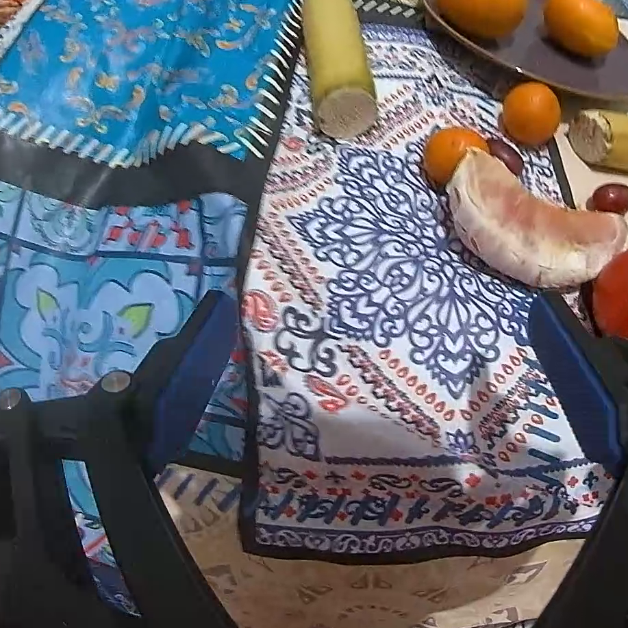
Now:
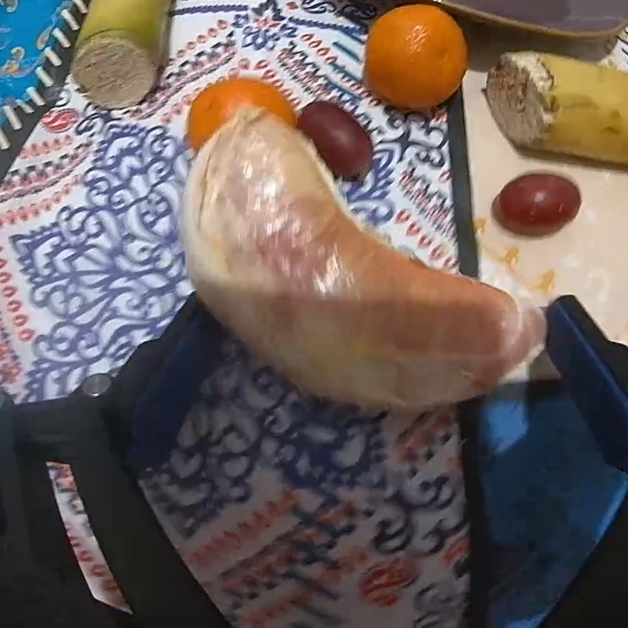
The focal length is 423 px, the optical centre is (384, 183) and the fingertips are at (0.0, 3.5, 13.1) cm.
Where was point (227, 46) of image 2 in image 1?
[414, 103]
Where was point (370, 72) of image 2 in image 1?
[507, 123]
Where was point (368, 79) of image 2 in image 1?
[504, 127]
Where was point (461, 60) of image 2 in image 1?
[558, 117]
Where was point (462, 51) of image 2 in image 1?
[559, 110]
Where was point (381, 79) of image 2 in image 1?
[516, 128]
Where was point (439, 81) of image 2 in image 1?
[548, 129]
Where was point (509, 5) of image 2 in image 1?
[573, 80]
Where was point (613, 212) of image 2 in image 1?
out of view
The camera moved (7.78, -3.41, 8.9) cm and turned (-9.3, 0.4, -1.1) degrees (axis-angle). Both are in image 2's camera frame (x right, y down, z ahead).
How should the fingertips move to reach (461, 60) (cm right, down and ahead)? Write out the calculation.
Same point in image 1: (558, 117)
Lens distortion: too large to triangulate
Estimated depth ≈ 13.9 cm
Right of the camera ≈ 2.6 cm
Down from the camera ≈ -4.2 cm
From the fingertips = (right, down, depth) - fingertips = (2.6, -4.2, 13.9) - (0.0, 3.5, 13.1) = (2.6, -7.7, 0.8) cm
Would closing now pinch that exact spot? no
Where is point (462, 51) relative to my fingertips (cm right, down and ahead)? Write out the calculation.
Same point in image 1: (559, 110)
Lens distortion: too large to triangulate
Estimated depth ≈ 13.9 cm
Right of the camera ≈ 2.7 cm
Down from the camera ≈ -4.6 cm
From the fingertips = (right, down, depth) - fingertips = (2.7, -4.6, 13.9) - (0.0, 3.5, 13.1) = (2.7, -8.1, 0.8) cm
Would closing now pinch that exact spot? no
